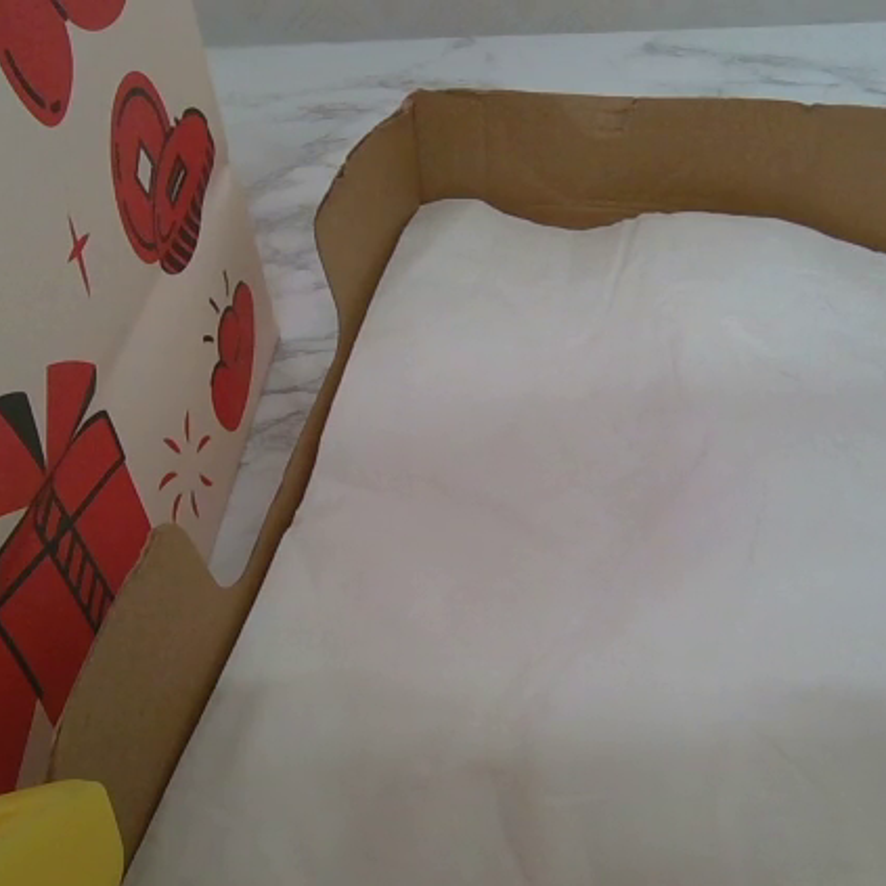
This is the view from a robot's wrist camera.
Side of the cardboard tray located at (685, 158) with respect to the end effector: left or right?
right
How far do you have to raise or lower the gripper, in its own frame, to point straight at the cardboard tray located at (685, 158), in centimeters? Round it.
up: 7 centimeters
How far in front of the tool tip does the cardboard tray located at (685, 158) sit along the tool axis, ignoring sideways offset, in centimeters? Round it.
17 centimeters
